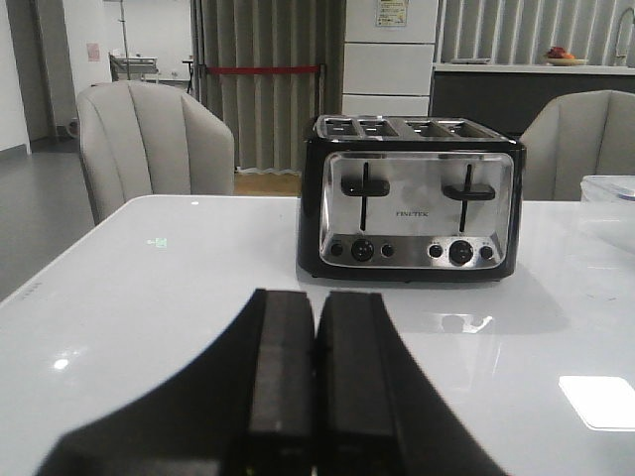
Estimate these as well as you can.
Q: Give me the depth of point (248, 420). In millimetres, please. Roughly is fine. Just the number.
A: 70
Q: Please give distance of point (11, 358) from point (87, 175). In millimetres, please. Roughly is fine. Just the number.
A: 1050
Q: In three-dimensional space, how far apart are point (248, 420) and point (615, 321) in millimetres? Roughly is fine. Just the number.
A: 551
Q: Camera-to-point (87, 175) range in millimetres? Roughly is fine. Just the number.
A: 1384
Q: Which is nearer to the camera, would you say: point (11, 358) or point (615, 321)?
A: point (11, 358)
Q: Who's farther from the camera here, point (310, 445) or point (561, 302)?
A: point (561, 302)
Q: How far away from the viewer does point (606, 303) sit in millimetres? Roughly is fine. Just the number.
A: 549
